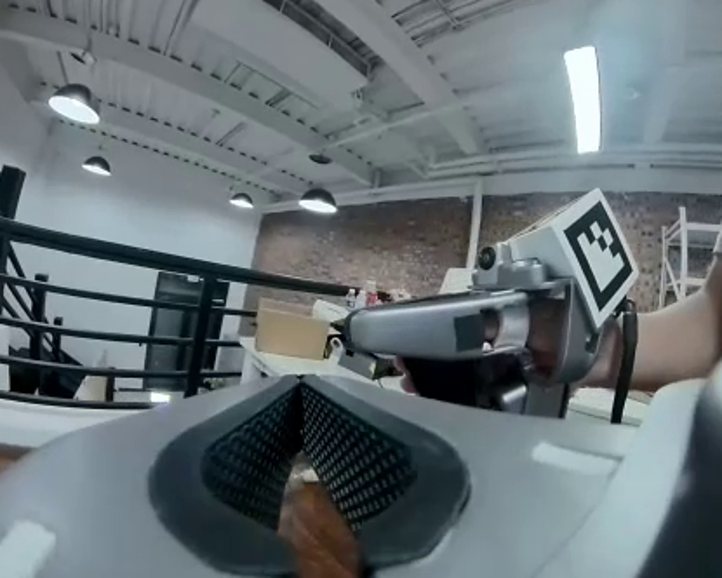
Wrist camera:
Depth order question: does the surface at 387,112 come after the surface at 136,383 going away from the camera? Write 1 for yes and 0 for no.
0
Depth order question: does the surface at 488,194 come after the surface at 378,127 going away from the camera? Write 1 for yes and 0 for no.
1
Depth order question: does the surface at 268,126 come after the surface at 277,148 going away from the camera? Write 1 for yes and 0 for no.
0
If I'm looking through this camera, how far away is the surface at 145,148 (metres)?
4.0 meters
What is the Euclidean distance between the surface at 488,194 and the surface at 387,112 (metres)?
1.8 meters
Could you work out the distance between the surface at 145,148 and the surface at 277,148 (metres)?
3.3 meters
